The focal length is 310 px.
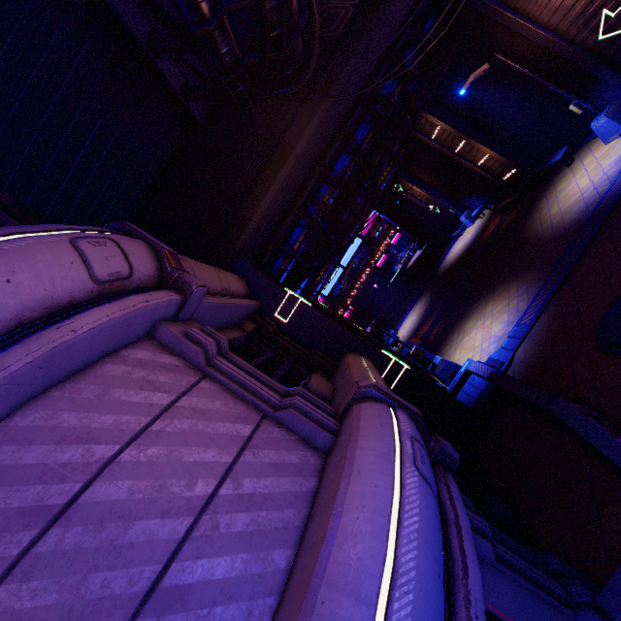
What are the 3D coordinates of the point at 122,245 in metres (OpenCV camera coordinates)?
(-2.56, -0.89, 4.24)

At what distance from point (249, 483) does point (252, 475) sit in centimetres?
9

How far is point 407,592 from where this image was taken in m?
2.34

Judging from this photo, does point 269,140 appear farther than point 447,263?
No

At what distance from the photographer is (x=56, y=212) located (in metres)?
7.62

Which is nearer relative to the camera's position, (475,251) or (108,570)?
(108,570)

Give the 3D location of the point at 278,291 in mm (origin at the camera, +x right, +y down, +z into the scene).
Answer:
(-994, -597, 9789)

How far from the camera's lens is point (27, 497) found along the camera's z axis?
263 cm

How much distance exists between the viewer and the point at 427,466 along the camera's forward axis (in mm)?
3527

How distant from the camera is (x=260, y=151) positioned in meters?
9.55

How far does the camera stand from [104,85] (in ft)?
22.8

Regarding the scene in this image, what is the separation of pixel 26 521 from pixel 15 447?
0.64 meters

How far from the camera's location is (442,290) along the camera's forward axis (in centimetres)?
2175

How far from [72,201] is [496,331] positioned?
14208 mm

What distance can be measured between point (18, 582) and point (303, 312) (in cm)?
789

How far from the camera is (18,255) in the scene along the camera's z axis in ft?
10.1

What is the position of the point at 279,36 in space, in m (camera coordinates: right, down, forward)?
(-0.79, -7.06, 8.00)

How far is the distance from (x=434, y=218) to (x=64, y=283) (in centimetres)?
3397

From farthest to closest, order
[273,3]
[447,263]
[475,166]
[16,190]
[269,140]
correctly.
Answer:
[447,263], [475,166], [269,140], [273,3], [16,190]

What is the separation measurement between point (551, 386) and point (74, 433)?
31.9ft

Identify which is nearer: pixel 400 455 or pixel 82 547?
pixel 82 547

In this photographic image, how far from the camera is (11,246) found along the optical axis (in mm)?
3092

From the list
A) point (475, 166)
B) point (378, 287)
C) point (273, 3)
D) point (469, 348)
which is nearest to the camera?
point (273, 3)
